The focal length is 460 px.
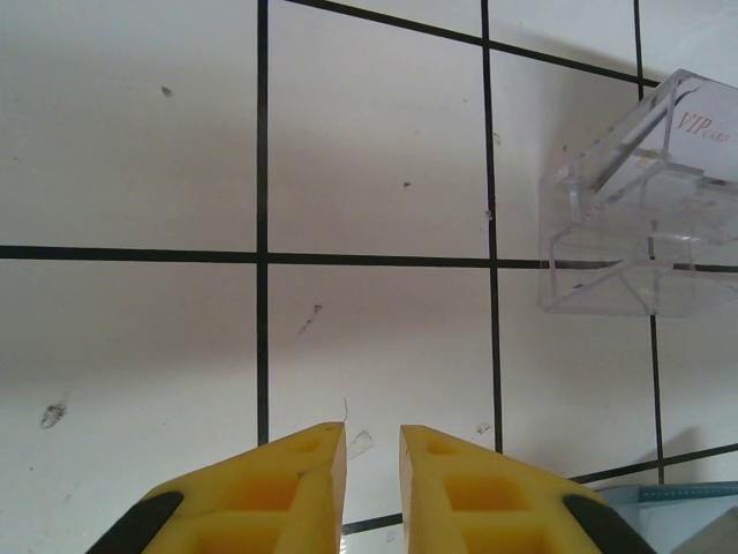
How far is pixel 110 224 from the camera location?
0.476 feet

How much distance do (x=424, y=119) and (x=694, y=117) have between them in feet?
0.329

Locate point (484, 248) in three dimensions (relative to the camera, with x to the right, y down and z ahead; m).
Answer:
(0.051, -0.013, 0.198)

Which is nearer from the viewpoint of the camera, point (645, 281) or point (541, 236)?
point (541, 236)

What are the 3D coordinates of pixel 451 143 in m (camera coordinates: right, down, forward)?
(0.036, -0.058, 0.195)

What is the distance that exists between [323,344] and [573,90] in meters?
0.175

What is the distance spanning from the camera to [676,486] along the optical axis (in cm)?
22.8

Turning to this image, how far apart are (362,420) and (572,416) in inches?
4.13

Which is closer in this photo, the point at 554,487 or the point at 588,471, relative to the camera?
the point at 554,487

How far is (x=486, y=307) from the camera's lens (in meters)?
0.197

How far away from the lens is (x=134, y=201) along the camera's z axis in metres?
0.148

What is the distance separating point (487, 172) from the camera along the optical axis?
0.201 m

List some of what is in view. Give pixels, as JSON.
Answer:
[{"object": "clear plastic box", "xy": [633, 221]}]

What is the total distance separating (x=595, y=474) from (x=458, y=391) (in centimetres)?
8.8

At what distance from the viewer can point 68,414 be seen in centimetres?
13.8

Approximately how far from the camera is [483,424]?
0.632 ft

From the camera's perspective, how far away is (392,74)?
187mm

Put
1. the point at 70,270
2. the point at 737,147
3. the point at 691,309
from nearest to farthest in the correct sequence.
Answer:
1. the point at 70,270
2. the point at 737,147
3. the point at 691,309
